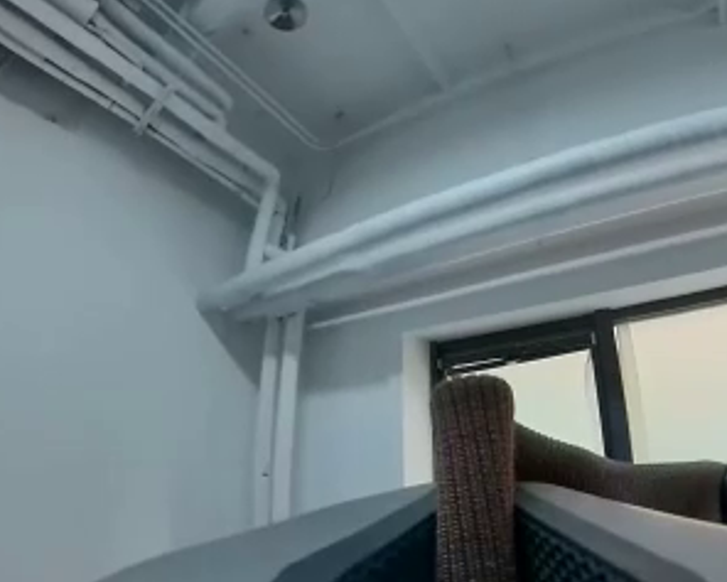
depth at the surface at [632, 457]: 1.2 metres
estimated depth of the surface at [563, 293]: 1.4 metres
the surface at [178, 23] z distance from camera: 1.8 metres
the surface at [507, 303] camera depth: 1.5 metres
estimated depth of the surface at [470, 33]: 1.8 metres
